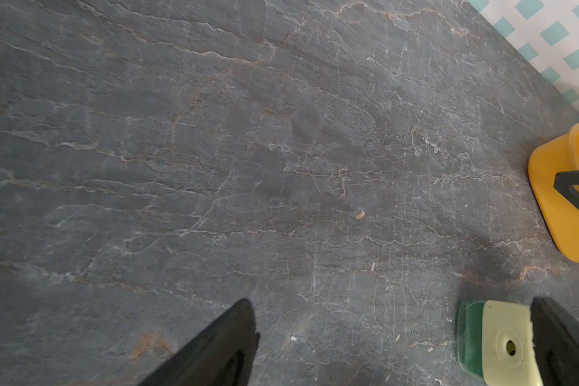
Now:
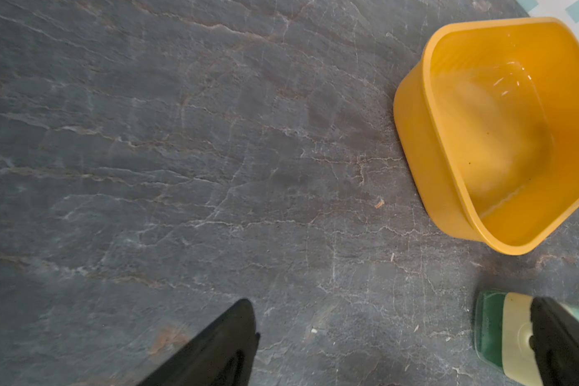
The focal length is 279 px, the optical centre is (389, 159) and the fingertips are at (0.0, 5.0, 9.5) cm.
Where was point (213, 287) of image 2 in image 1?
[195, 293]
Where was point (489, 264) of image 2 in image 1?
[472, 275]
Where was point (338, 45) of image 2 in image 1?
[321, 68]
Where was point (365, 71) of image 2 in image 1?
[347, 91]
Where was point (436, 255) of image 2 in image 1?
[417, 265]
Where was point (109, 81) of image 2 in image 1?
[106, 102]
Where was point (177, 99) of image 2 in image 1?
[168, 117]
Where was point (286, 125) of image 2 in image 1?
[270, 141]
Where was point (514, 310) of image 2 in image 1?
[492, 317]
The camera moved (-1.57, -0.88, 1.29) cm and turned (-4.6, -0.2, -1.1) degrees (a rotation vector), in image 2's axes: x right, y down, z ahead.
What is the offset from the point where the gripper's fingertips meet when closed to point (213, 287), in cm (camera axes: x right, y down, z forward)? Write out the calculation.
Match in image 1: (195, 293)
Lens distortion: small
Corrected for the turn = (195, 293) rotated by (4.6, 0.2, 1.1) degrees = (201, 263)
Parallax in y = 263 - 287 = -24 px
Pixels from centre = 263 - 159 = 104 px
Depth = (focal length × move down - pixels from centre × move ahead) / parallax = (279 × (-0.88) - 104 × 1.29) / (-24) = (-245.52 - 134.16) / (-24) = -379.68 / (-24) = 15.8 cm
Right of the camera ≈ -10.0 cm
Down from the camera ≈ 6.8 cm
Offset = (right, down, depth) - fingertips = (-10.0, 6.8, 15.8) - (0.0, 5.0, 9.5) = (-10.0, 1.8, 6.3) cm
Between the fingers? no
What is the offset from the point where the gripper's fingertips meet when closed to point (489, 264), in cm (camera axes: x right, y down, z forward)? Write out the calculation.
Match in image 1: (472, 275)
Lens distortion: small
Corrected for the turn = (472, 275) rotated by (4.6, 0.2, 1.1) degrees = (469, 251)
Parallax in x = 469 - 489 = -20 px
Pixels from centre = 469 - 389 = 80 px
Depth = (focal length × move right - pixels from centre × move ahead) / parallax = (279 × (-1.57) - 80 × 1.29) / (-20) = (-438.03 - 103.2) / (-20) = -541.23 / (-20) = 27.1 cm
Right of the camera ≈ 9.8 cm
Down from the camera ≈ 9.6 cm
Offset = (right, down, depth) - fingertips = (9.8, 9.6, 27.1) - (0.0, 5.0, 9.5) = (9.8, 4.6, 17.6) cm
Between the fingers? no
